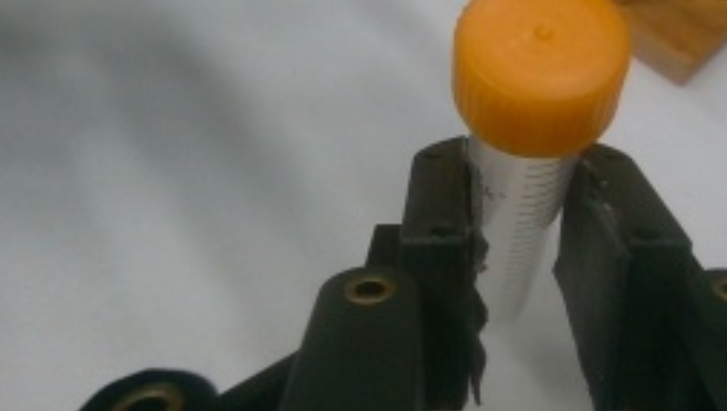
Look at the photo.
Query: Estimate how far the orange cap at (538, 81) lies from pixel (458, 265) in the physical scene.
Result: 1.1 in
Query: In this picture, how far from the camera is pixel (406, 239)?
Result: 3.0 in
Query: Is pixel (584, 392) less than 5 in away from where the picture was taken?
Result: Nope
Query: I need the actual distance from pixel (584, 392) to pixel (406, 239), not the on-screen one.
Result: 5.8 in
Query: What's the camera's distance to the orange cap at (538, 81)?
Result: 2.1 in
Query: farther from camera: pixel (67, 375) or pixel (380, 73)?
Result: Pixel (380, 73)
